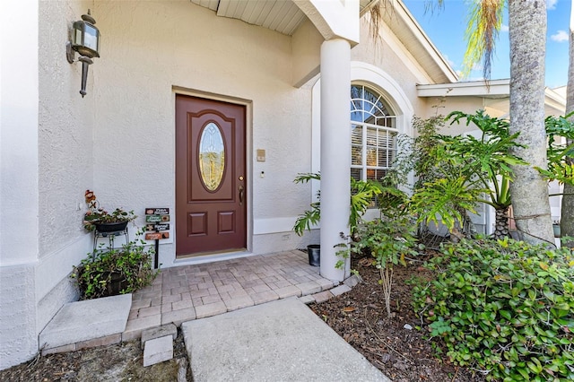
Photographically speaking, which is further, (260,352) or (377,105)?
(377,105)

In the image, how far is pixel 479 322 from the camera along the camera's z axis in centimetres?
148

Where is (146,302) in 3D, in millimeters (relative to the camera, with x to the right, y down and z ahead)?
(-1289, 1026, 2154)

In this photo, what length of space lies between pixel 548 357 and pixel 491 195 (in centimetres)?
205

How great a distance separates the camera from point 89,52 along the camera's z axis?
2.15 m

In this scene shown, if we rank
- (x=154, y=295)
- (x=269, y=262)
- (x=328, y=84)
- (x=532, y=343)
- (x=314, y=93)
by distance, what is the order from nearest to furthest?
(x=532, y=343) < (x=154, y=295) < (x=328, y=84) < (x=269, y=262) < (x=314, y=93)

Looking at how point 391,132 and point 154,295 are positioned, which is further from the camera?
point 391,132

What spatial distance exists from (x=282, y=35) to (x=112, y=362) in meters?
4.50

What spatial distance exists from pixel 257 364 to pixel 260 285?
41.2 inches

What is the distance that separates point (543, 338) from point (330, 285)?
163 cm

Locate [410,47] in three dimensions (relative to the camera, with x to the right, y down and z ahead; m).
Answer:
(2.79, -3.23, 5.30)

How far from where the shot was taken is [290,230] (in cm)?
388

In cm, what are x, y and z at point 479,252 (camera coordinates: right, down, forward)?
(137, 44, 167)

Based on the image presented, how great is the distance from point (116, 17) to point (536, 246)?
477 centimetres

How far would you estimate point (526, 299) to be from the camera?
1.36 metres

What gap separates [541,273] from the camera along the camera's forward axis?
1354mm

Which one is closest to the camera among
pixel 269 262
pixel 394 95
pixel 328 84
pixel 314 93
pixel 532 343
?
pixel 532 343

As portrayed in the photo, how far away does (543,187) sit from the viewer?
2193 mm

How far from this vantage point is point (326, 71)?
9.16ft

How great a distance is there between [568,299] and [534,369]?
0.42 metres

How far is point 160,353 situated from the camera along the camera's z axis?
161 centimetres

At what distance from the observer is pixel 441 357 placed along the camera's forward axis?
1.62 metres

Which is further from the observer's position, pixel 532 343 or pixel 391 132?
pixel 391 132
